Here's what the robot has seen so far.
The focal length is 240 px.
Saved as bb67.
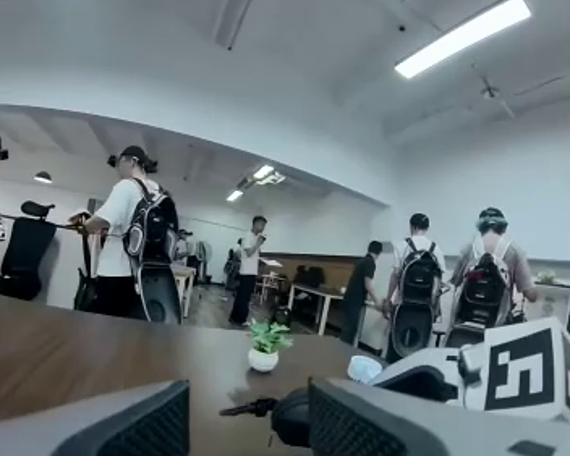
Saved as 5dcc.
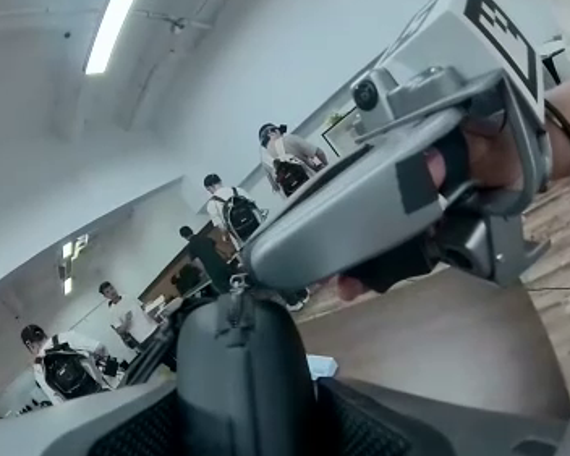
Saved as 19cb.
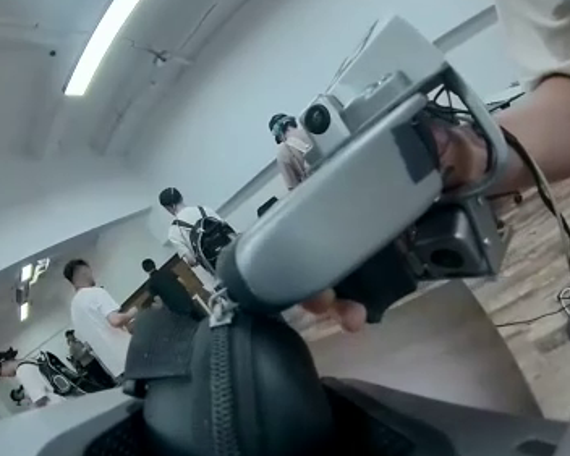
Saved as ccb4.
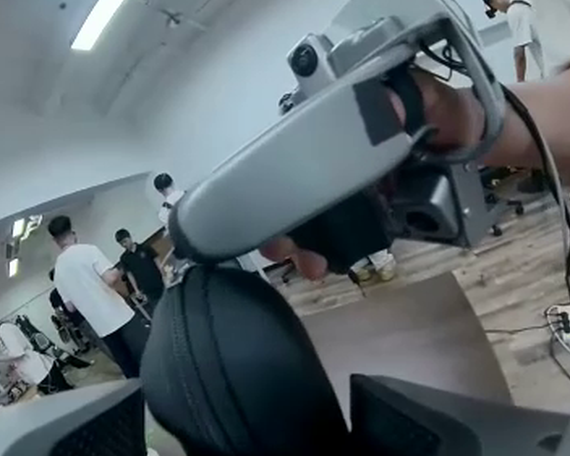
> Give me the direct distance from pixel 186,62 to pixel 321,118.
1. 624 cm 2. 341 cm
2. 341 cm
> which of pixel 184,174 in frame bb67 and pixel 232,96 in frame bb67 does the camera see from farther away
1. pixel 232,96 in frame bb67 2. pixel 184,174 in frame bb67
2. pixel 184,174 in frame bb67
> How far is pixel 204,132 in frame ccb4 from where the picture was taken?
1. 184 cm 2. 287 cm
2. 287 cm
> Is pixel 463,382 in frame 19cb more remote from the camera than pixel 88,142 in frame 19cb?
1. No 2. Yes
1. No
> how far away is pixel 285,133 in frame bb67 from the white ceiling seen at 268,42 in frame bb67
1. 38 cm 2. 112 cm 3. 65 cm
2. 112 cm
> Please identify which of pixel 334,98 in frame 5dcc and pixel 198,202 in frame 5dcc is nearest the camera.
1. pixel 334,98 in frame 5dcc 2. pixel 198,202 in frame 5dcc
1. pixel 334,98 in frame 5dcc
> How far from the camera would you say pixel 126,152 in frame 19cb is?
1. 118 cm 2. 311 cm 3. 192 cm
2. 311 cm
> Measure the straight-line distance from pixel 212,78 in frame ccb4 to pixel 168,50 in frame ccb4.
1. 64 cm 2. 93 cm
1. 64 cm
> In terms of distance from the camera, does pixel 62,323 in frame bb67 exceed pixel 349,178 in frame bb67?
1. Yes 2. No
2. No
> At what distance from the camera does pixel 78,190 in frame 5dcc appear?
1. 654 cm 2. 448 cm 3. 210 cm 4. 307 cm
3. 210 cm
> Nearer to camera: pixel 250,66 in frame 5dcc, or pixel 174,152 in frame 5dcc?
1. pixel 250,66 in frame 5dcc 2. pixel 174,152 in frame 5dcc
1. pixel 250,66 in frame 5dcc
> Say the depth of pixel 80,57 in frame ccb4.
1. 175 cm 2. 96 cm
1. 175 cm
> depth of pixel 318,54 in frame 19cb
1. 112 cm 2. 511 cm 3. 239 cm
3. 239 cm
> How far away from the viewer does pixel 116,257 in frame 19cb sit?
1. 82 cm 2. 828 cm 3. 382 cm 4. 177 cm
3. 382 cm
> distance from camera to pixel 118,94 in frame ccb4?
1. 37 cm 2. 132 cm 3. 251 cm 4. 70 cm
3. 251 cm
